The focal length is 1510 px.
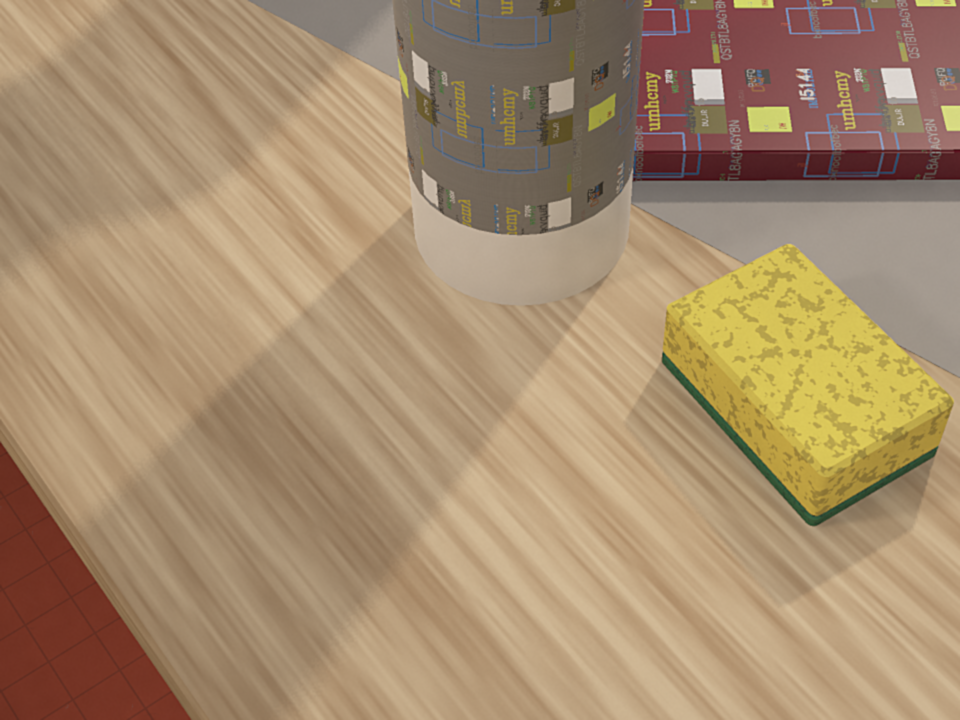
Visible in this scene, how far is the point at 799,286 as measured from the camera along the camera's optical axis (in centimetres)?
55.0

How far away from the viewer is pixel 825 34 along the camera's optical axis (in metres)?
0.662

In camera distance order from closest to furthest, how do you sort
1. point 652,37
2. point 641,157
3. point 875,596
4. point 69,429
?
point 875,596 < point 69,429 < point 641,157 < point 652,37

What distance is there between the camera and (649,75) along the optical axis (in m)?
0.649

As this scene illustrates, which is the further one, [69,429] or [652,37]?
[652,37]

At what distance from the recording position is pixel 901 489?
21.00 inches

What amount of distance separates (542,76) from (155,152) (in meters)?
0.221

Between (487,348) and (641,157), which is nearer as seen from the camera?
(487,348)

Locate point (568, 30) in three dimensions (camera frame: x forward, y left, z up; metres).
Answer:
(0.489, -0.029, 0.107)

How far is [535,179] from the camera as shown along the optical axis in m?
0.538

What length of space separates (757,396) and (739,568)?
5.9 centimetres

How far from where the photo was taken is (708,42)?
0.661 m

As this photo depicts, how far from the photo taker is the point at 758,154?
619mm

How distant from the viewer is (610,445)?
549 millimetres

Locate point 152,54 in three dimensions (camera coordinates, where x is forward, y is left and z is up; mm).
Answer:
(694, 150, 140)

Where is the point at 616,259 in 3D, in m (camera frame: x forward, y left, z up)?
(0.602, -0.054, 0.040)

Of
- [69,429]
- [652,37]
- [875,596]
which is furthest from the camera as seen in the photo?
[652,37]

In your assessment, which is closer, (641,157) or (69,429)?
(69,429)

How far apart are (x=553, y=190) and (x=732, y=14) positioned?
180mm

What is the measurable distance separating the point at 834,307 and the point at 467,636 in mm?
177

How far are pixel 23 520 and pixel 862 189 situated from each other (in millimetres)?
1063

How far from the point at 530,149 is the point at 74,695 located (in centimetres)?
98.3

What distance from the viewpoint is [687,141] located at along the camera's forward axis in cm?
62.3
